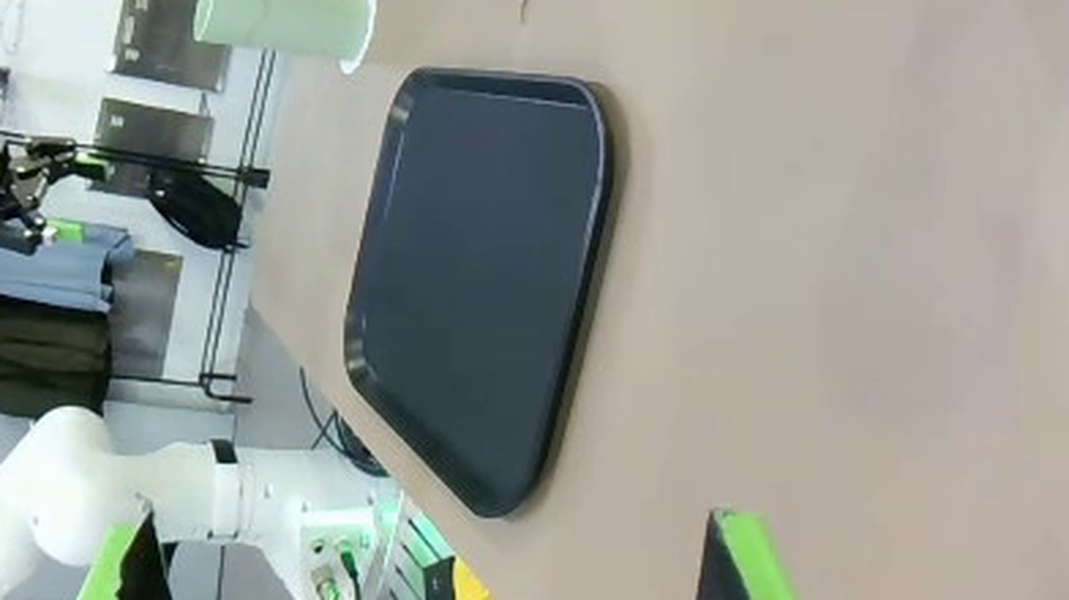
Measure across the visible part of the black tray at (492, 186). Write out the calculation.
True size ~ 26.6 cm
Edge pixels: (432, 468), (517, 73)
Size in the image = sqrt((517 - 432)**2 + (468 - 73)**2) = 404 px
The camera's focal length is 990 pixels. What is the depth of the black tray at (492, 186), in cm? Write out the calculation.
Distance = focal length * true size / size in the image = 990 * 26.6 / 404 = 65.2 cm
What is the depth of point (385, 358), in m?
0.774
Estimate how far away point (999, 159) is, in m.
0.299
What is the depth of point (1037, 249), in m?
0.280
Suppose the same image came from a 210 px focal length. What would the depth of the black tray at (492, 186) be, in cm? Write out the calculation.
Distance = focal length * true size / size in the image = 210 * 26.6 / 404 = 13.8 cm
